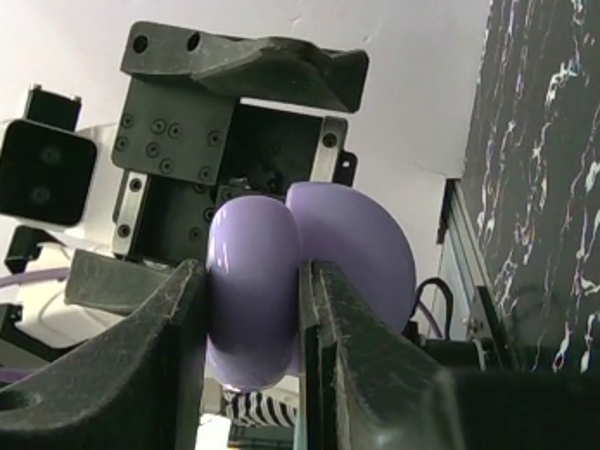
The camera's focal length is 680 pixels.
Q: distance between pixel (x=40, y=170) and the lilac charging case at (x=260, y=265)? I'd say 18.8 cm.
How far would I have to move to get from pixel (x=576, y=424) to pixel (x=574, y=128) in a straight line? Estimated: 44.9 cm.
What's the z-distance of pixel (x=154, y=11) from the camera? 76.1 cm or so.
Along the viewing direction, how far away is pixel (x=149, y=70)? Around 26.7 cm.
What's the distance from my viewpoint to the lilac charging case at (x=260, y=265)? It's 13.9 cm away.
Report the point-to-point distance between pixel (x=40, y=258) and pixel (x=149, y=70). Approximately 26.0 cm.
dist pixel (x=585, y=28) to pixel (x=154, y=11)? Around 49.2 cm.
Camera-to-pixel (x=576, y=424) range? About 3.3 cm from the camera.
